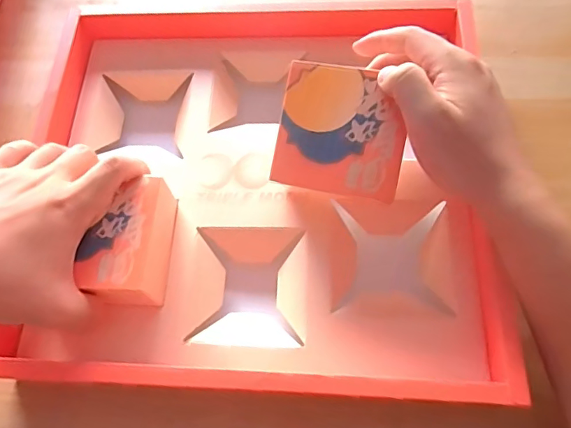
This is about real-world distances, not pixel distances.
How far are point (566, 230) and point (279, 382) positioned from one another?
0.647ft

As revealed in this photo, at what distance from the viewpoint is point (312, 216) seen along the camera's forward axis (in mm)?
377

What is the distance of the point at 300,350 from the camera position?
13.48 inches

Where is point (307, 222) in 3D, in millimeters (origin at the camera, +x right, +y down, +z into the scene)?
(17, 6, 375)

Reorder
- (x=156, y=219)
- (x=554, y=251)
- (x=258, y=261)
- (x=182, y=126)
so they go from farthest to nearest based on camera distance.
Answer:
1. (x=182, y=126)
2. (x=258, y=261)
3. (x=156, y=219)
4. (x=554, y=251)

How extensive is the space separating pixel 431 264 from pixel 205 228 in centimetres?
17.7

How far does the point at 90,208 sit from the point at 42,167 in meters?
0.051

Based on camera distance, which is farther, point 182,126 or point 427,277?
point 182,126

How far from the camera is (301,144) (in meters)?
0.331

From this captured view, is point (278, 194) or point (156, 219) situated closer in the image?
point (156, 219)

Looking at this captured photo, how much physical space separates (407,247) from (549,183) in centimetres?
15.2

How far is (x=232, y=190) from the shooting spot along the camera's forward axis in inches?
15.54

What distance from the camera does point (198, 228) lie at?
38.5cm

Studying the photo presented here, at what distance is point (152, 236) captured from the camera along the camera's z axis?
33.5cm

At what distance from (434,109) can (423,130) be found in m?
0.014

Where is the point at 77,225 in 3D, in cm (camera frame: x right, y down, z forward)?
(-13.8, 0.7, 31.6)

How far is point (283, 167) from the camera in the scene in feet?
1.101

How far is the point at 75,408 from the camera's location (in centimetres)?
36.8

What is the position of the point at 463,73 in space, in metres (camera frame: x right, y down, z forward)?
(0.109, -0.087, 0.299)

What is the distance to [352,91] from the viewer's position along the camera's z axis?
323 mm

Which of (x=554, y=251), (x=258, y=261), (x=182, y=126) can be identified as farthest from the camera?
(x=182, y=126)

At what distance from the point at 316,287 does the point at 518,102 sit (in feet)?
0.892

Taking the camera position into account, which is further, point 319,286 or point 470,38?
point 470,38
